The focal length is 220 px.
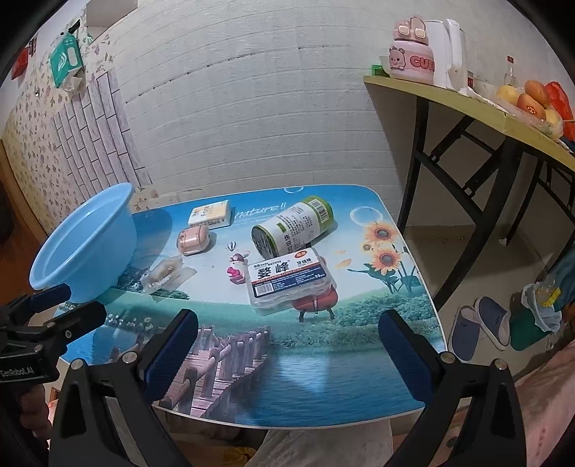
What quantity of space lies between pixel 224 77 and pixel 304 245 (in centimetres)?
65.9

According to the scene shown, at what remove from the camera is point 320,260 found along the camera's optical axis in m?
0.219

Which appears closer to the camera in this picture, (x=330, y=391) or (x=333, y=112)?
(x=330, y=391)

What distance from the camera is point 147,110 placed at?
0.594m

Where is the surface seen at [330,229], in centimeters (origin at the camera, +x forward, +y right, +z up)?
(29.2, 5.7, 2.4)

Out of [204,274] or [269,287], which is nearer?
[269,287]

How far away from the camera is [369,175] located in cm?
79.0

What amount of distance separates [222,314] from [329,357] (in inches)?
4.47

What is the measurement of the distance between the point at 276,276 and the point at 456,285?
0.518m

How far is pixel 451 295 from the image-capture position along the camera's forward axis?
0.733 meters

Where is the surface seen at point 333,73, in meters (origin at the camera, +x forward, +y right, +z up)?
(0.530, 0.144, 0.551)

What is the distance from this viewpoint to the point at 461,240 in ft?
3.122

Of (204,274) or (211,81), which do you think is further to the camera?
(211,81)

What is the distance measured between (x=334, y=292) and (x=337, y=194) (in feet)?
0.652

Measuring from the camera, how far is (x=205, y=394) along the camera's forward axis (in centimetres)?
15.0

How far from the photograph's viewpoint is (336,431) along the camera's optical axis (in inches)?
4.83

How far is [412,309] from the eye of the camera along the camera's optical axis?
0.188 m
